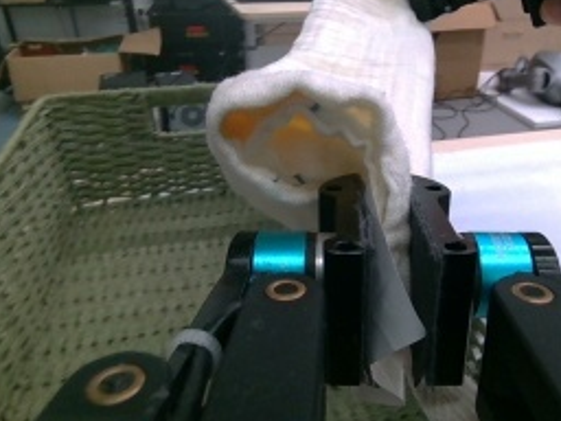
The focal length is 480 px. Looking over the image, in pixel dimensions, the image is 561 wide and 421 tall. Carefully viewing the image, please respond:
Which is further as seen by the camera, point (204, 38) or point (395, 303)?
point (204, 38)

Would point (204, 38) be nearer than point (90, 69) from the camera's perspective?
No

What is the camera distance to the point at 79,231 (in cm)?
45.6

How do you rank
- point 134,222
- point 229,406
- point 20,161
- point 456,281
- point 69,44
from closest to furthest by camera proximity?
point 229,406
point 456,281
point 20,161
point 134,222
point 69,44

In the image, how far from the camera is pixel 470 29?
2388mm

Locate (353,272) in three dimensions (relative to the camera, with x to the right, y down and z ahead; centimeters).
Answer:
(1.3, 1.1, 8.0)

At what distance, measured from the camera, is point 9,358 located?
0.304 meters

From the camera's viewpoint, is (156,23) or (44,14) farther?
(44,14)

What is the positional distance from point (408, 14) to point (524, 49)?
10.220 feet

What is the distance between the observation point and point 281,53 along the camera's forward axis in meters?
1.989

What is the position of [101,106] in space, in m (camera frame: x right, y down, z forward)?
(-0.161, -0.096, 0.449)

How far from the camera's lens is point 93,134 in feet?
1.512

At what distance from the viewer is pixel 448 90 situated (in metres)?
2.569

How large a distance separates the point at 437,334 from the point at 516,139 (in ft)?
2.243

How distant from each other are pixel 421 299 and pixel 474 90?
2834 mm

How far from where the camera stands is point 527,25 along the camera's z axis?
2.770 metres

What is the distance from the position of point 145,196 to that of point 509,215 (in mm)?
377

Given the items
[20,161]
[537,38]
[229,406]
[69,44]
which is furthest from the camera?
[537,38]

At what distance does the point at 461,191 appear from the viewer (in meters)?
0.514

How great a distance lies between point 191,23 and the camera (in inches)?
103.83

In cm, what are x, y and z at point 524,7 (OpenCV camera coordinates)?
(15.2, -12.6, 27.5)

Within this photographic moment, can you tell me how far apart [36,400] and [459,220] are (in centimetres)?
37.9

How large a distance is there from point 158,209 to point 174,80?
1500 millimetres
